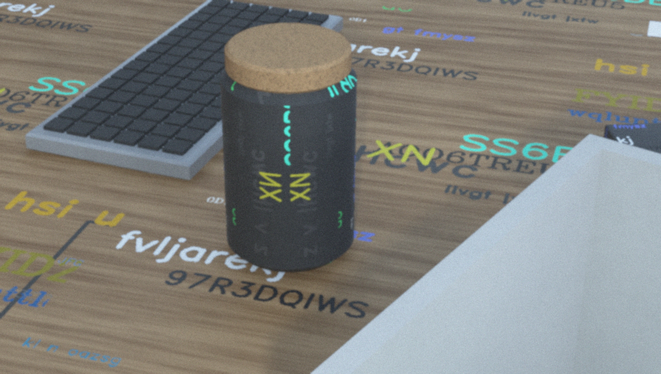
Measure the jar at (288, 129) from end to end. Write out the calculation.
Actual span ≈ 14.8 cm
Edge pixels: (288, 22), (288, 272)
Apparent span = 272 - 22 = 250 px
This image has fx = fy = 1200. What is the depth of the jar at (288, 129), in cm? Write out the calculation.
Distance from the camera = focal length · actual span / apparent span = 1200 · 14.8 / 250 = 71.0 cm
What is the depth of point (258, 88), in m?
0.662
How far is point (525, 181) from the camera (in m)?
0.822
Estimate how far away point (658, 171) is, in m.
0.481
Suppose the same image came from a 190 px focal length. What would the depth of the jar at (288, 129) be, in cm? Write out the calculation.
Distance from the camera = focal length · actual span / apparent span = 190 · 14.8 / 250 = 11.2 cm
